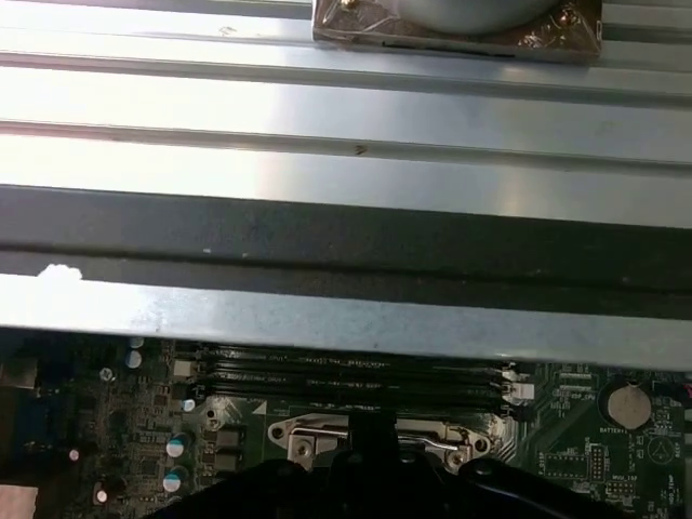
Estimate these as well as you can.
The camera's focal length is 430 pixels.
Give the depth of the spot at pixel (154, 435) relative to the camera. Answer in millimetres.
197 millimetres.

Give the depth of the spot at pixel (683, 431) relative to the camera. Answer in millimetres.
198 millimetres.

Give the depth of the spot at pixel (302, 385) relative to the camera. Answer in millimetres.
199 millimetres.

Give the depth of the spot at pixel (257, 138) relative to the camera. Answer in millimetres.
238 millimetres.

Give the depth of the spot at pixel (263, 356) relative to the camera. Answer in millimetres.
194 millimetres.

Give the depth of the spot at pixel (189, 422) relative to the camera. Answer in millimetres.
198 millimetres.

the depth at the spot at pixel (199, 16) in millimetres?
242 millimetres.

